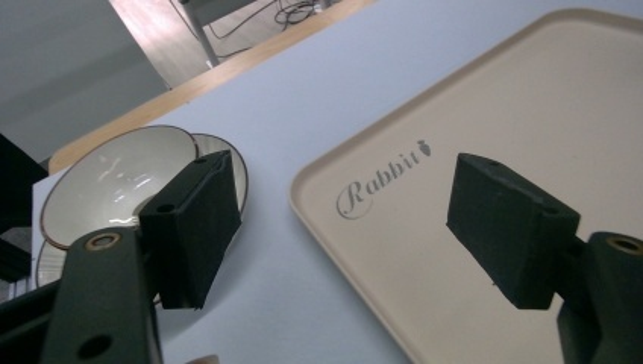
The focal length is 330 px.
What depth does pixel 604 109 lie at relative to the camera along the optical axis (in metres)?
0.27

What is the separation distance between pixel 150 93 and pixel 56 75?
14.12 inches

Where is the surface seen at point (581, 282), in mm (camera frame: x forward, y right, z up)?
(68, 55, -21)

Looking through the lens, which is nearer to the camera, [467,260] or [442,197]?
[467,260]

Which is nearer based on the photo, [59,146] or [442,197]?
[442,197]

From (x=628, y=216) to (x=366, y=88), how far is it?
0.24 m

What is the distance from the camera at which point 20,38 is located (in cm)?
121.1

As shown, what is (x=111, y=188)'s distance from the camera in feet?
0.86

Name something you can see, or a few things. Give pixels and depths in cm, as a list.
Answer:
- bowl [114, 182]: 26.4 cm

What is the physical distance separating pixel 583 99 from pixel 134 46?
1.65 meters

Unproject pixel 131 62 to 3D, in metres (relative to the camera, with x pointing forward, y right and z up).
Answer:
(1.461, -0.846, 0.531)

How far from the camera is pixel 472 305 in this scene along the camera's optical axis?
19.5 centimetres

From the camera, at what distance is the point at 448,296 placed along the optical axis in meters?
0.20

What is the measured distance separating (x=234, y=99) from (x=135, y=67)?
53.95 inches

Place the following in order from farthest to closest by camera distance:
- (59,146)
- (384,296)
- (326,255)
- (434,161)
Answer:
1. (59,146)
2. (434,161)
3. (326,255)
4. (384,296)

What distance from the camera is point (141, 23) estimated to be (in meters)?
2.57

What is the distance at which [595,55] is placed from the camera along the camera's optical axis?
1.020 feet

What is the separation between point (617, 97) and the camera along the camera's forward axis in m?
0.27
